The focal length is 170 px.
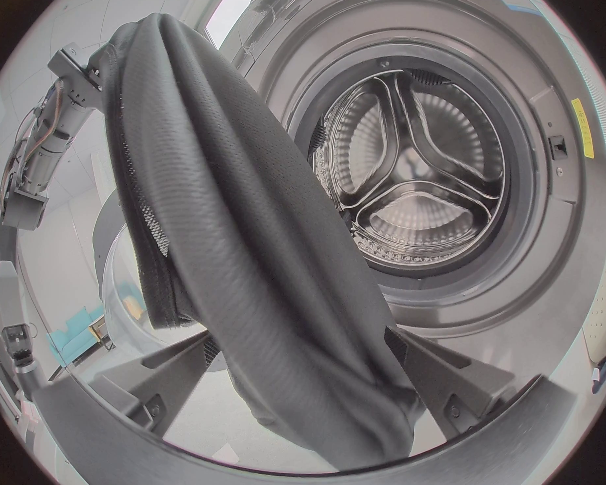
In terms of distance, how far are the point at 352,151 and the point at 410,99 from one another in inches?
8.32

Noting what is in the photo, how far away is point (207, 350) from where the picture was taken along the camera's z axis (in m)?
0.075

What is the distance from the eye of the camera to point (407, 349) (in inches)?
2.83

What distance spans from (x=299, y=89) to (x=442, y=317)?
14.40 inches

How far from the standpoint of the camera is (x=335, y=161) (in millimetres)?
498

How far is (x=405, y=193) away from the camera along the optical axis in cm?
40.9

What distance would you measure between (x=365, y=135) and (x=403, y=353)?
1.640 feet

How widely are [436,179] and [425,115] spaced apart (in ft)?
0.512

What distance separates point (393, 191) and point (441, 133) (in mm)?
194

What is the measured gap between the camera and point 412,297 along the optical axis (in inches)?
8.25

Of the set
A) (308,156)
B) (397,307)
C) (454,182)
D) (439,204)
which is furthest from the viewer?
(439,204)

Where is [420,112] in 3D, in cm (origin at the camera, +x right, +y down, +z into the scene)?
(27.6, -30.5, 28.7)

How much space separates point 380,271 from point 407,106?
39.3cm

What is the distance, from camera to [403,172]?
1.242 ft

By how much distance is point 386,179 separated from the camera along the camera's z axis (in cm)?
42.0

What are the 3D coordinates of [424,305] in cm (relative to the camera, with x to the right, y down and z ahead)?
(17.0, 8.9, 20.0)

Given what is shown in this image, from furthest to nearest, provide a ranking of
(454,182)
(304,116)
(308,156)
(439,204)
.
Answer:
1. (439,204)
2. (454,182)
3. (308,156)
4. (304,116)

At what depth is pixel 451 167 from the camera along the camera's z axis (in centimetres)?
29.8

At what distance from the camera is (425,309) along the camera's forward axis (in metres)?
0.202

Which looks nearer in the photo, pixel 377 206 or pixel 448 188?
pixel 448 188

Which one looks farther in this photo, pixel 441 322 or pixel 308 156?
pixel 308 156

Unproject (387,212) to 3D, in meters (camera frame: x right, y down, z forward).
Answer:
(0.250, -0.089, 0.467)

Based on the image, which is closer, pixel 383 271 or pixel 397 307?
pixel 397 307
